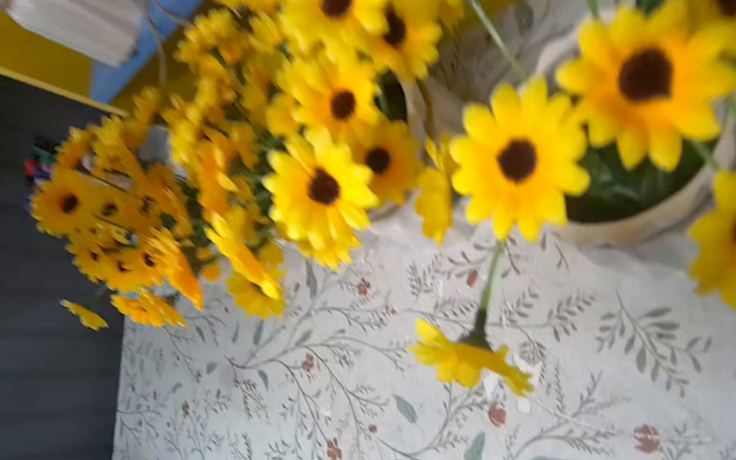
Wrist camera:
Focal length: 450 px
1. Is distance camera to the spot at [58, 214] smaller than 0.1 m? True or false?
False.
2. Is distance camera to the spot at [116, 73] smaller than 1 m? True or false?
True.
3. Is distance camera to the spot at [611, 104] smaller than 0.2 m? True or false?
True.
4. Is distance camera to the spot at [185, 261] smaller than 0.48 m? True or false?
True.
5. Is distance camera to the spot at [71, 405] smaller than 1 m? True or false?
True.
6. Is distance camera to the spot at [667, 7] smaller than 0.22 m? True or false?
True.
